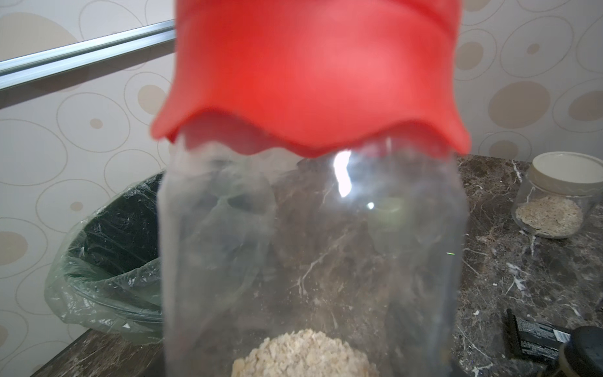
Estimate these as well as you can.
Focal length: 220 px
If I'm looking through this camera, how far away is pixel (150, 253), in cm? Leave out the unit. 33
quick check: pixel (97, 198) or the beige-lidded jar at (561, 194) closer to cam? beige-lidded jar at (561, 194)
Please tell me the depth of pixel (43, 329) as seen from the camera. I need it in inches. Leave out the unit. 17
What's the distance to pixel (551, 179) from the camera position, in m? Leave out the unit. 0.32
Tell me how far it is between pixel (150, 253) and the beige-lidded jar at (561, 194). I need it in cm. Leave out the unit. 61
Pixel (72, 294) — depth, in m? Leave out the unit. 0.19
